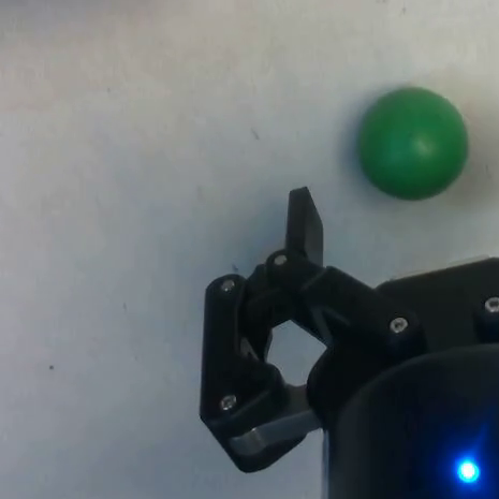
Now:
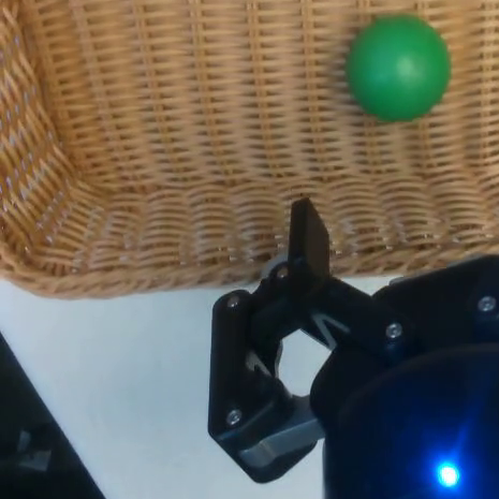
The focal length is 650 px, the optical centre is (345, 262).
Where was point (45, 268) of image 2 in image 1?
out of view
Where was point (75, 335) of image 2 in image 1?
out of view
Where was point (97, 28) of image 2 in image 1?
out of view
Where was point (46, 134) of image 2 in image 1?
out of view
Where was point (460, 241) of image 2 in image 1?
out of view
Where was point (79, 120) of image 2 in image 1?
out of view
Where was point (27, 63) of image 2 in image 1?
out of view
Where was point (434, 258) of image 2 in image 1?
out of view
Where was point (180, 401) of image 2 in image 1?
out of view
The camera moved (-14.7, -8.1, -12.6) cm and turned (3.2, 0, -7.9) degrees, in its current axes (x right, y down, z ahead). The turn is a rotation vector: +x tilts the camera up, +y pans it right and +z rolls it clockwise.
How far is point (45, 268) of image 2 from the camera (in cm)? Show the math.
In image 1: out of view, so can't triangulate
Depth ≈ 30.6 cm
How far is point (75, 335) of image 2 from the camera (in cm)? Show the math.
In image 1: out of view, so can't triangulate
Depth ≈ 39.8 cm
